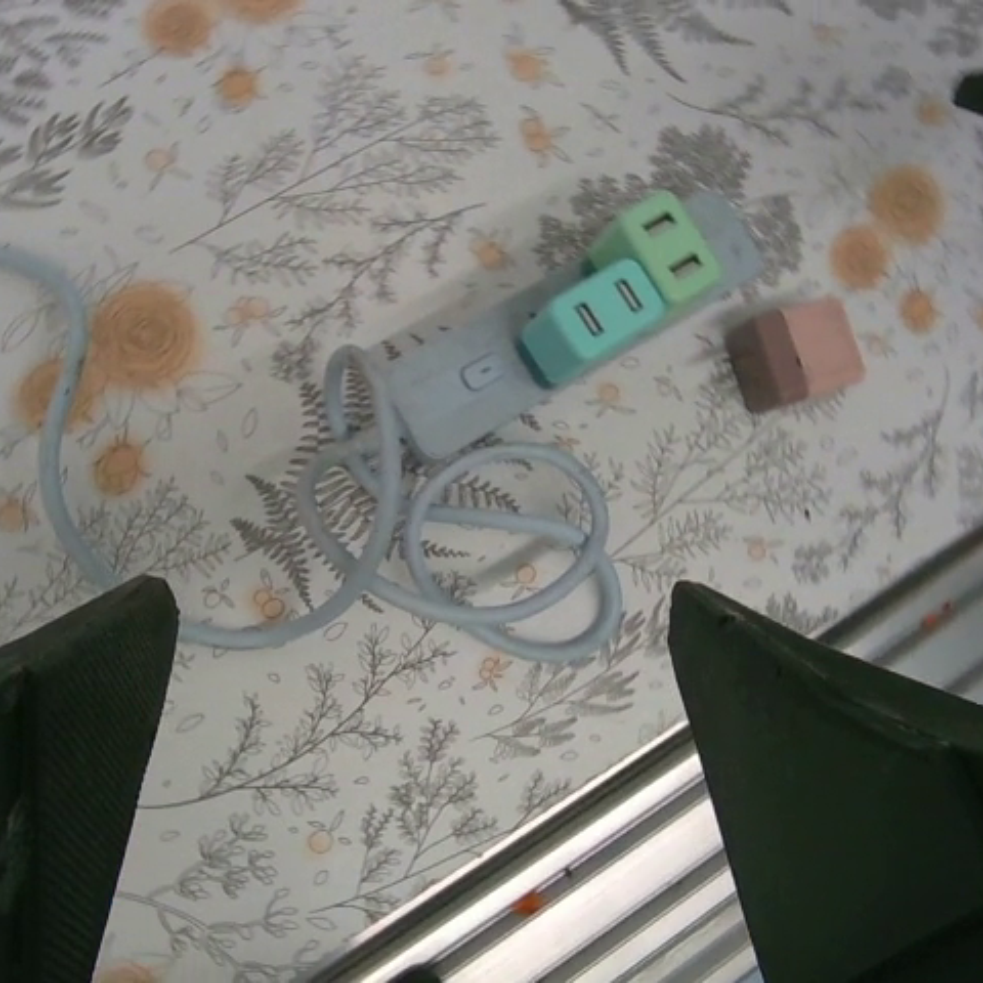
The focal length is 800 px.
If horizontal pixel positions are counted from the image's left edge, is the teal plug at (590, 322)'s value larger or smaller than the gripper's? larger
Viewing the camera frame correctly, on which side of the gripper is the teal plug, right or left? right
